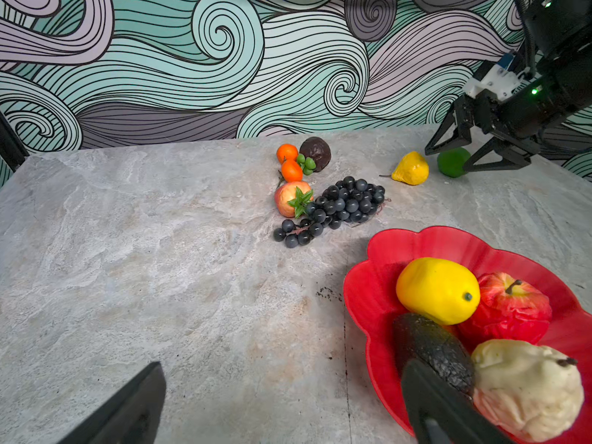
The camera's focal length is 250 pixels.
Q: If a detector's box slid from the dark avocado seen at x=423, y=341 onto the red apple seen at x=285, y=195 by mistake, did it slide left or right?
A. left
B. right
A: A
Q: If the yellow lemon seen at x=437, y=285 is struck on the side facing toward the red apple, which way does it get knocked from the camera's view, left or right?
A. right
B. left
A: A
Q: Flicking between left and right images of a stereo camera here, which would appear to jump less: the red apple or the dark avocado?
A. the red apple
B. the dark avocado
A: A
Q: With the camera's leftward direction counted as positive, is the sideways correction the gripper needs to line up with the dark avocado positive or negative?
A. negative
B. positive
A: A
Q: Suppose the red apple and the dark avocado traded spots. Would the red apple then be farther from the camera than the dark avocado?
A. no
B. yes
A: A
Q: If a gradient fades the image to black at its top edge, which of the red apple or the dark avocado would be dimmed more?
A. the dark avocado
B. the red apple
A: B
